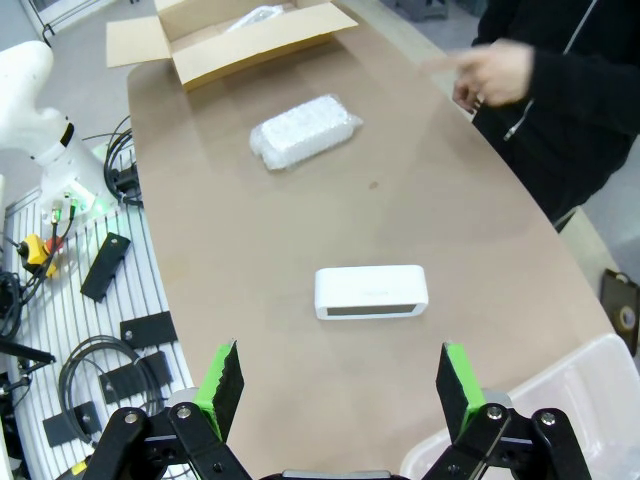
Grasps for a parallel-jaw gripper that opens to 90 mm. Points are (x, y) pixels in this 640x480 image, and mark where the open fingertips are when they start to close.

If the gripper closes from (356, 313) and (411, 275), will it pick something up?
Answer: No

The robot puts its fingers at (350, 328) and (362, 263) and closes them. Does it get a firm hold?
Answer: Yes

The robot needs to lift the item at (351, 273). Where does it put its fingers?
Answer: [[370, 264], [372, 326]]

